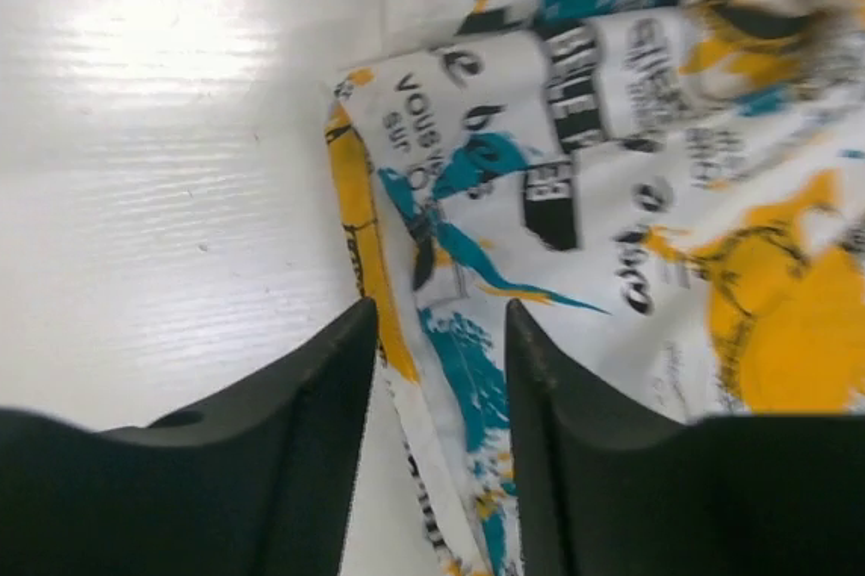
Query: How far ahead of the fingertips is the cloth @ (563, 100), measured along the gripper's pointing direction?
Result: 0.083 m.
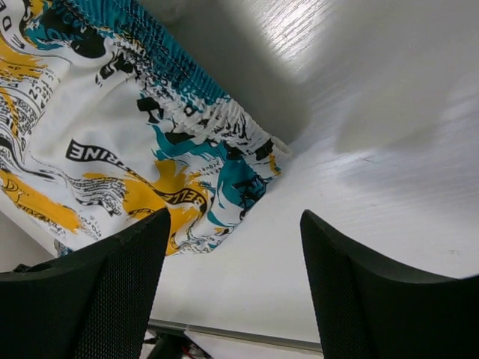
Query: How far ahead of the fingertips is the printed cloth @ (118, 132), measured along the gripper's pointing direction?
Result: 0.031 m.
